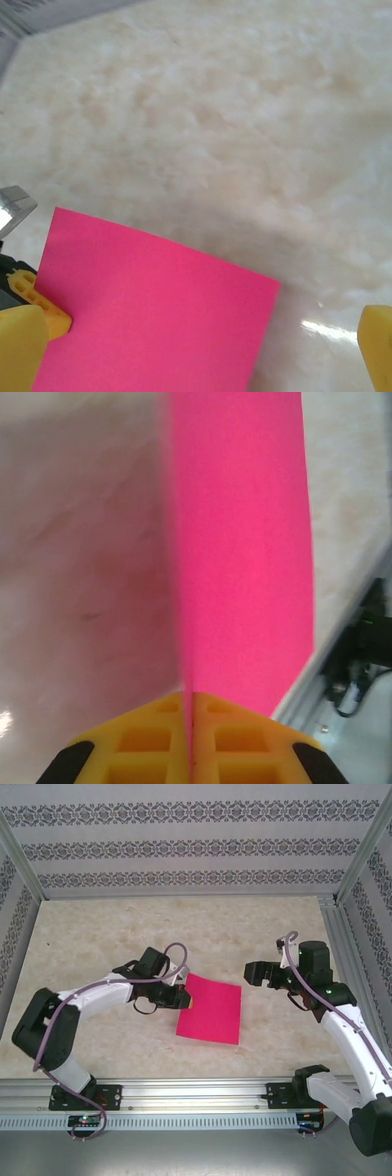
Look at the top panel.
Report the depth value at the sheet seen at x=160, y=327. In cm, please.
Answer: 24.4 cm
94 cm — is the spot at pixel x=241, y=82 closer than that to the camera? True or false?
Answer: true
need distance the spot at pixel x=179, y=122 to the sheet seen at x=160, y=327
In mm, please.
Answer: 269 mm
